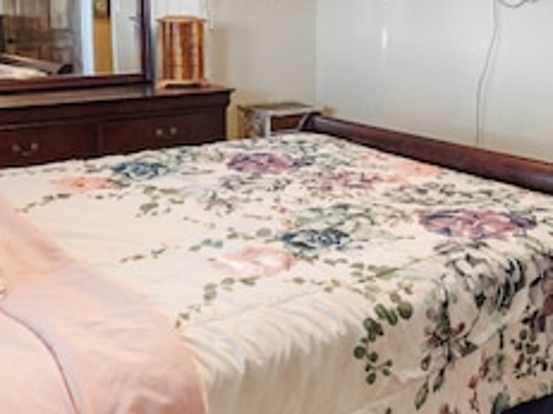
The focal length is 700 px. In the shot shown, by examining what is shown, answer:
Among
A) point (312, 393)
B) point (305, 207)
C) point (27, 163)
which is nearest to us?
point (312, 393)

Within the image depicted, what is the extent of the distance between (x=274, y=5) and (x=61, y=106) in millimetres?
1637

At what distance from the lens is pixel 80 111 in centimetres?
326

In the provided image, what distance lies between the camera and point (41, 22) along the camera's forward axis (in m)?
3.50

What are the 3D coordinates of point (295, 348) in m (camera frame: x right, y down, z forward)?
(0.04, 0.23, 1.20)

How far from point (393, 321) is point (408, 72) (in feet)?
9.48

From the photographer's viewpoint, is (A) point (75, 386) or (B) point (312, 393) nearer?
(A) point (75, 386)

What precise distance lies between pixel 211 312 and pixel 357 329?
26cm

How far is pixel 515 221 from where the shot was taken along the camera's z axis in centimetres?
165

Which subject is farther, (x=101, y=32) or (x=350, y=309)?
(x=101, y=32)

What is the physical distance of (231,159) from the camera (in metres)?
2.38

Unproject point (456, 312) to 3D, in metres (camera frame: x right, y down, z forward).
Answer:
(0.36, 0.21, 1.38)

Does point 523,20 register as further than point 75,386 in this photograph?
Yes

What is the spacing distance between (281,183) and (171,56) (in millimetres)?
1905

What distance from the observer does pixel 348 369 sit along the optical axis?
1.25 meters

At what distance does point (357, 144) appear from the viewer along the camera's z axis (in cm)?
259

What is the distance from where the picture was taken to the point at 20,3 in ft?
11.3

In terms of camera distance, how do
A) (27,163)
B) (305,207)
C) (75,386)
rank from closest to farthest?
(75,386) → (305,207) → (27,163)

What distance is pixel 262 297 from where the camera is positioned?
4.27 feet

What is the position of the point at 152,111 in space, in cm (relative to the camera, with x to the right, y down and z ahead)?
(-58, -48, 346)

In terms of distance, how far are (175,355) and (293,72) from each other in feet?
11.7

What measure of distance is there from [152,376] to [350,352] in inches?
14.1

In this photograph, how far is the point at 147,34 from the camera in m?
3.76
